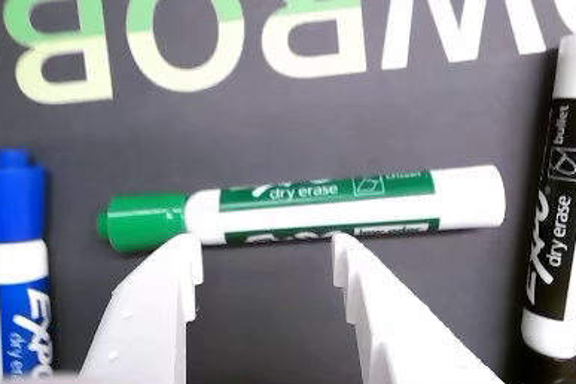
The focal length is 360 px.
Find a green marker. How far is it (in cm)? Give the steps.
Pixel: (459, 198)
Edge pixels: (98, 228), (503, 195)
Apparent span = √((503 - 98)² + (228 - 195)²) = 406 px
Actual span ≈ 16.2 cm
Distance = focal length · actual span / apparent span = 360 · 16.2 / 406 = 14.4 cm
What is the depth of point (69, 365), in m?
0.16
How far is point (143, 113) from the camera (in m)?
0.16
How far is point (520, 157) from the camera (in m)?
0.15
